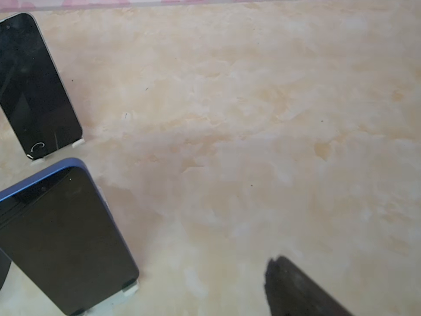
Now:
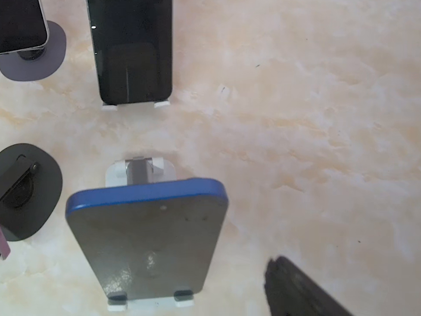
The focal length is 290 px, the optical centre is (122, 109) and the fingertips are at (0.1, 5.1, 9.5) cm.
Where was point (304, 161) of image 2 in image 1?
[197, 143]
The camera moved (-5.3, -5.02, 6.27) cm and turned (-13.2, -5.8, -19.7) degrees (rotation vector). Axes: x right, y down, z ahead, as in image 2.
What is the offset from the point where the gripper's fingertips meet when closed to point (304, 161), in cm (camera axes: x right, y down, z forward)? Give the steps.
Same point in image 1: (197, 143)
Lens distortion: small
Corrected for the turn = (197, 143) rotated by (13.2, 5.8, 19.7) degrees = (223, 106)
Parallax in x = 223 − 304 = -81 px
Pixels from centre = 223 − 122 = 101 px
Depth = (focal length × move right − pixels from centre × move ahead) ÷ parallax = (290 × (-5.3) − 101 × 6.27) ÷ (-81) = (-1537 − 633.27) ÷ (-81) = -2170.27 ÷ (-81) = 26.8 cm
Right of the camera ≈ 16.8 cm
Down from the camera ≈ 4.4 cm
Offset = (right, down, depth) − fingertips = (16.8, 4.4, 26.8) − (0.1, 5.1, 9.5) = (16.7, -0.7, 17.3) cm
Between the fingers? no
